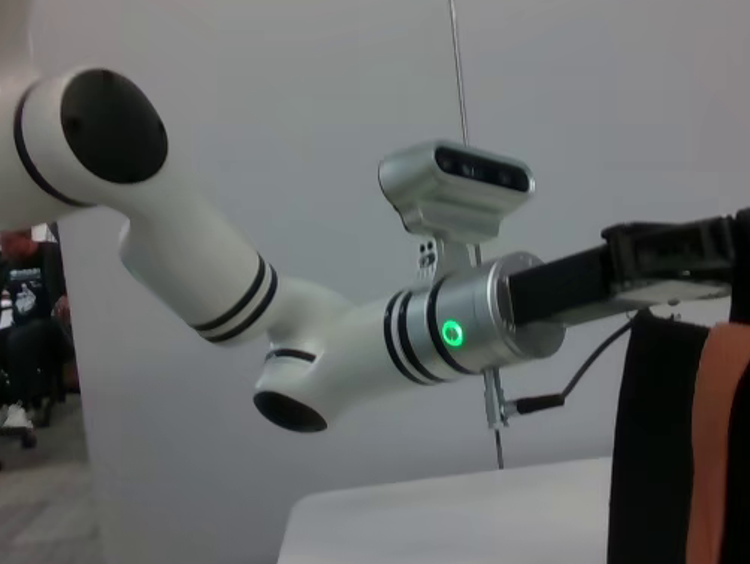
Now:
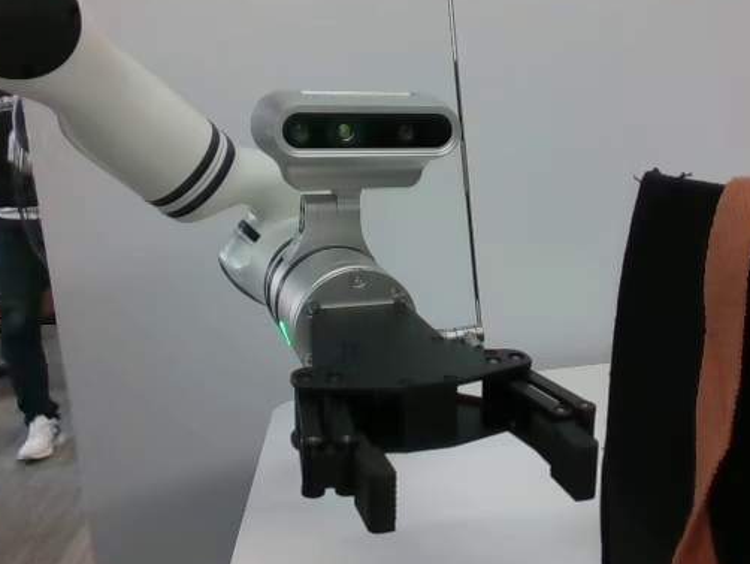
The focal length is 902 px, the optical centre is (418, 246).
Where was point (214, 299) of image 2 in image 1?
[234, 394]
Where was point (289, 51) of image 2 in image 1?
[306, 156]
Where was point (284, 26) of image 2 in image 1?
[302, 133]
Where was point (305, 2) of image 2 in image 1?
[321, 110]
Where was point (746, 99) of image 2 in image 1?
[749, 194]
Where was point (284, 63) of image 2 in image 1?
[302, 168]
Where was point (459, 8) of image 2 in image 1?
[468, 113]
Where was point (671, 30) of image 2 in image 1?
[674, 130]
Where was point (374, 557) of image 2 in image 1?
out of view
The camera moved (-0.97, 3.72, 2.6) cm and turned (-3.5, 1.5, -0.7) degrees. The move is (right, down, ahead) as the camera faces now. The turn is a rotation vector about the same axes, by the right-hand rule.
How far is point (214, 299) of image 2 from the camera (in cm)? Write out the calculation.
Match in image 1: (234, 394)
Lens distortion: small
Corrected for the turn = (234, 394) rotated by (3.5, -1.5, 0.7) degrees = (209, 336)
Parallax in y = 336 - 299 = 37 px
Pixels from centre = 336 - 246 = 90 px
Depth = (focal length * move down - pixels from centre * move ahead) / parallax = (902 * 3.72 - 90 * 2.6) / 37 = (3355.44 - 234) / 37 = 3121.44 / 37 = 84.4 cm
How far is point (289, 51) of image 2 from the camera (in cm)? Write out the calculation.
Match in image 1: (306, 156)
Lens distortion: small
Corrected for the turn = (306, 156) rotated by (3.5, -1.5, 0.7) degrees = (282, 98)
Parallax in y = 98 - 51 = 47 px
Pixels from centre = 98 - 246 = -148 px
Depth = (focal length * move down - pixels from centre * move ahead) / parallax = (902 * 3.72 - (-148) * 2.6) / 47 = (3355.44 - (-384.8)) / 47 = 3740.24 / 47 = 79.6 cm
